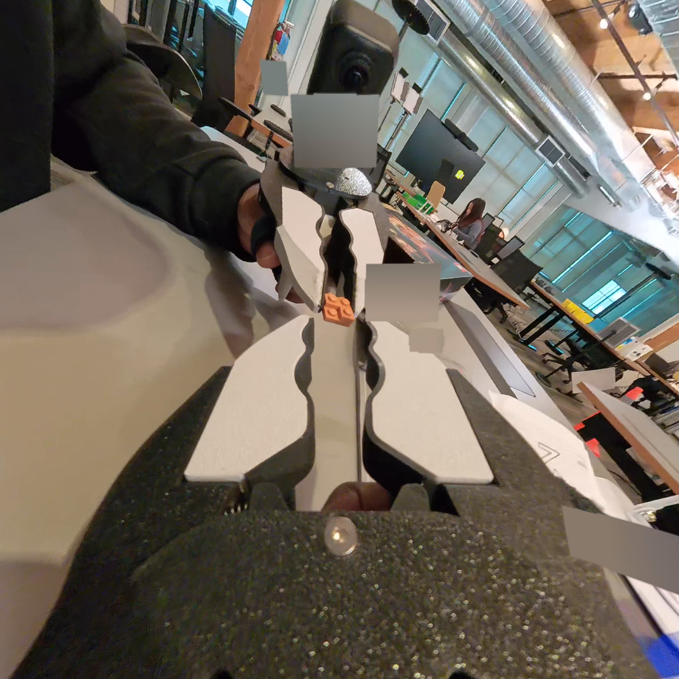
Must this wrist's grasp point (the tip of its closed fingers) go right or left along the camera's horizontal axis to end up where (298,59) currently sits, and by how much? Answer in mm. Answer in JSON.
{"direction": "left", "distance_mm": 689}

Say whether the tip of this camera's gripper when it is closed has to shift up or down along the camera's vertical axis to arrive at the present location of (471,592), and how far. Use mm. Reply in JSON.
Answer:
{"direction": "down", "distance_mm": 48}

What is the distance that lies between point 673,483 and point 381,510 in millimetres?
1582

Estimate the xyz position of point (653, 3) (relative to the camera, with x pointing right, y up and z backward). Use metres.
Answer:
(2.125, 2.276, -1.931)

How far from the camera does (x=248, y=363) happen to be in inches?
3.76

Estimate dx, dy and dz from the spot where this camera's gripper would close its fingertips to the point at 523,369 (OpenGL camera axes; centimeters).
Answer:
(38.5, -7.2, -45.1)

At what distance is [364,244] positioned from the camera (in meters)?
0.18

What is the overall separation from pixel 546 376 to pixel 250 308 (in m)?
4.48

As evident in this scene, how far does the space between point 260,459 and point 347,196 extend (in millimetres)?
197

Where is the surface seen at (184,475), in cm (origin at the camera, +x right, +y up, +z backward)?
(-3.4, -3.0, -6.2)

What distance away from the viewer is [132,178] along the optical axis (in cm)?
26.4

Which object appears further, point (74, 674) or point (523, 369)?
point (523, 369)

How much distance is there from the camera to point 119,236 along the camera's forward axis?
240 millimetres

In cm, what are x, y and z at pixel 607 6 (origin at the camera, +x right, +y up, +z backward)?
(295.1, 367.7, -314.2)

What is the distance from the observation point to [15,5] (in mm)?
166

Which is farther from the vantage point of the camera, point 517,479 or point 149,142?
point 149,142

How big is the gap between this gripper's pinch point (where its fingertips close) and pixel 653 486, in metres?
1.87

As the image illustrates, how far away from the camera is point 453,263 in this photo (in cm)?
58.7

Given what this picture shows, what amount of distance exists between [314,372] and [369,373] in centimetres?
14.7

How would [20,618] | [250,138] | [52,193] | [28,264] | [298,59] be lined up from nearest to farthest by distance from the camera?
1. [20,618]
2. [28,264]
3. [52,193]
4. [250,138]
5. [298,59]

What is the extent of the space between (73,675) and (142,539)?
0.67 inches

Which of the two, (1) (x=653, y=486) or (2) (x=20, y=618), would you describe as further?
(1) (x=653, y=486)

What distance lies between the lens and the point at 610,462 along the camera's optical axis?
272.4 cm

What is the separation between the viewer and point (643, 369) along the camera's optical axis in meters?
3.51

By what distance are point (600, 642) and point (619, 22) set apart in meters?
5.57

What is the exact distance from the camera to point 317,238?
0.17m

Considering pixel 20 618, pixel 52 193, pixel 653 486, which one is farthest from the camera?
pixel 653 486
